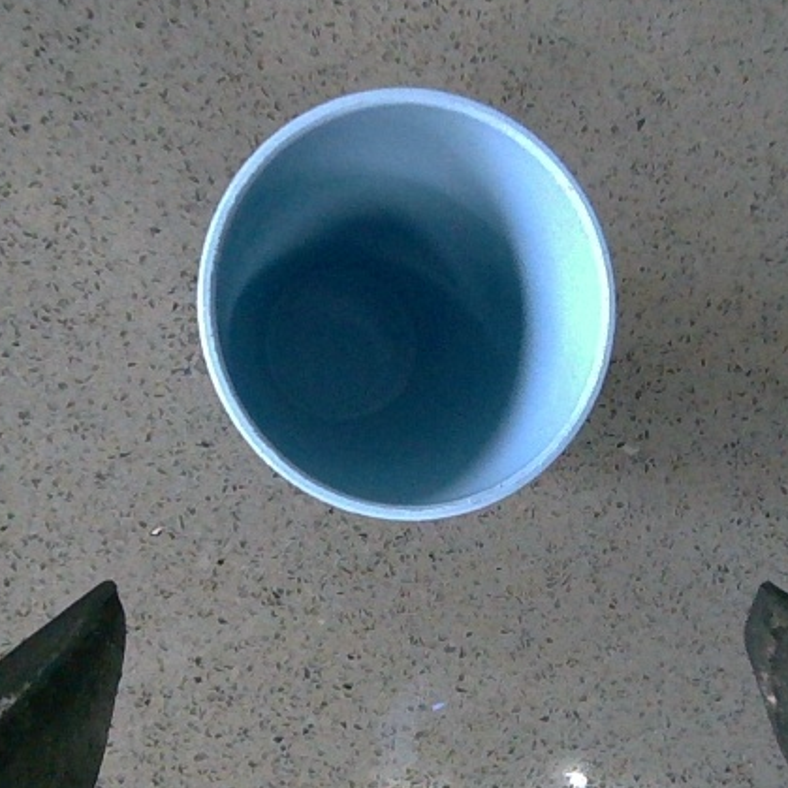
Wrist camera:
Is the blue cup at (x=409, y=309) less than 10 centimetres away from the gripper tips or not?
No.
